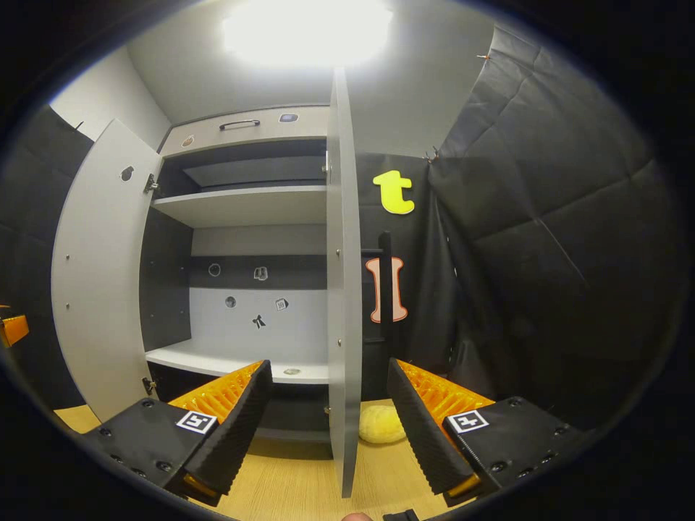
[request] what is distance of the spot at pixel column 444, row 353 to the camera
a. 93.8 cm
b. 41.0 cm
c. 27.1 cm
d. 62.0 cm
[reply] a. 93.8 cm
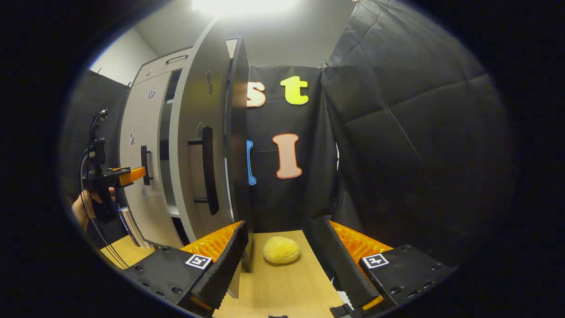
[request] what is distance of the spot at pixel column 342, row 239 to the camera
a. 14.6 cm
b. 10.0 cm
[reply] b. 10.0 cm
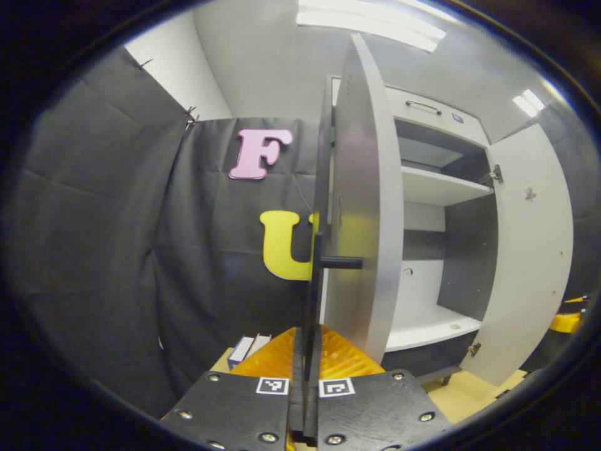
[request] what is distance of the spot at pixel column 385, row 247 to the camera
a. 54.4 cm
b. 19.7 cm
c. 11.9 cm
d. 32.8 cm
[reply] c. 11.9 cm
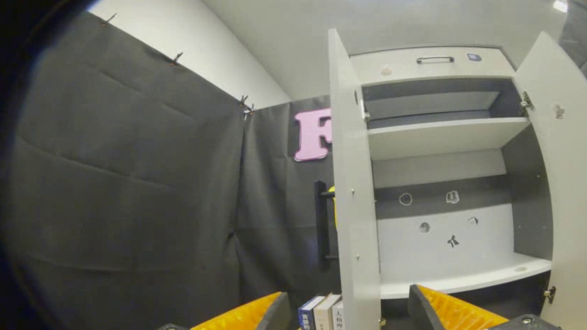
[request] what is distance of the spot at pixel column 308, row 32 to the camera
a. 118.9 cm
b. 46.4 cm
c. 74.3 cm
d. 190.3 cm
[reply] d. 190.3 cm
